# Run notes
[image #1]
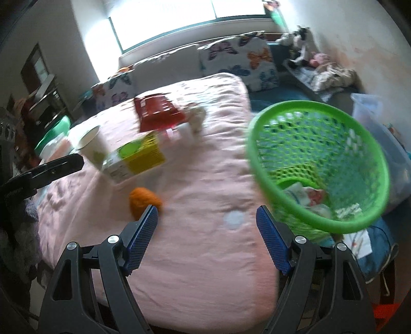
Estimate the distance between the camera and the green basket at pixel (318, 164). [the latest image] 34.1 centimetres
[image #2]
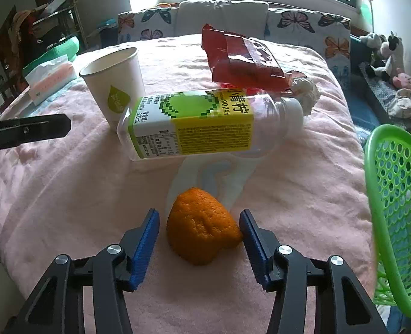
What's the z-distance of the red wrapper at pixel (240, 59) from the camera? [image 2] 15.6 centimetres
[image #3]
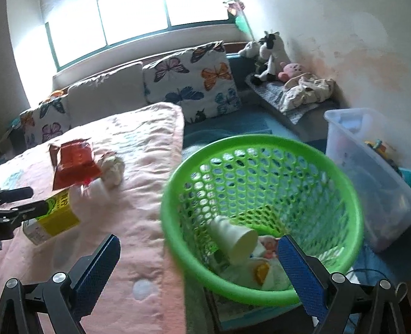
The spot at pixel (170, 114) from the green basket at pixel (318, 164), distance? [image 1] 37.5 centimetres
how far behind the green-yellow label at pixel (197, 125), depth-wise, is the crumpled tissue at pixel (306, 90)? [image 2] 2.7 centimetres
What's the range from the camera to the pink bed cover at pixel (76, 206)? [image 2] 14.0 centimetres
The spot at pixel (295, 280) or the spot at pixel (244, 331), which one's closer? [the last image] the spot at pixel (295, 280)
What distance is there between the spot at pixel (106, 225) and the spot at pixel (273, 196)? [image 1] 23.6 centimetres
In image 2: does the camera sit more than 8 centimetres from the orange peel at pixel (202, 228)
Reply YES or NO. YES
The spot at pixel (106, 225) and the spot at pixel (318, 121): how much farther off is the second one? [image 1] 8.1 centimetres
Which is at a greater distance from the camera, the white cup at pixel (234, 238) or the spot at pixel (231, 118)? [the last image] the spot at pixel (231, 118)
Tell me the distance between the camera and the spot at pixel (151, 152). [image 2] 15.3 centimetres
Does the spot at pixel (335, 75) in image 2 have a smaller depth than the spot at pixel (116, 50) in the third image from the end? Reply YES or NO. YES
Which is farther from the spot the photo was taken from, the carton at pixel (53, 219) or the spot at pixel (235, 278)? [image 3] the spot at pixel (235, 278)
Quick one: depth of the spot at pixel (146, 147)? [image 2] 14.8 centimetres
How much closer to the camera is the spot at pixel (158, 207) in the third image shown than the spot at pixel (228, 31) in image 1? 108.7 centimetres
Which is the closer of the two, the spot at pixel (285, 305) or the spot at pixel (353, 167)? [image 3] the spot at pixel (285, 305)
